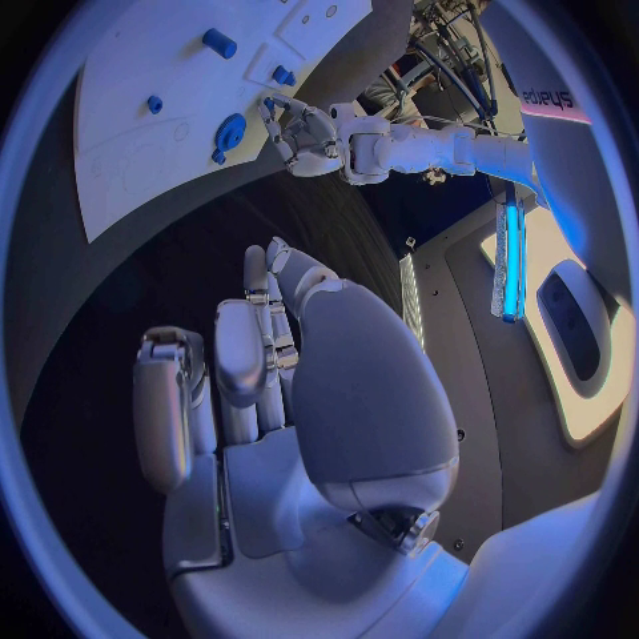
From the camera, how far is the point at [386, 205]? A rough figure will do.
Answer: 221 cm.
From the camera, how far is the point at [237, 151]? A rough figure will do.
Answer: 29 cm.
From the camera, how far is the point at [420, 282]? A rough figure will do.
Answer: 203 cm.
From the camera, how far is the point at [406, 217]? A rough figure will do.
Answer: 224 cm.
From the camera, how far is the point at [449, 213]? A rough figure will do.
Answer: 206 cm.
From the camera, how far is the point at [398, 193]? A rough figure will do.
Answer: 209 cm.
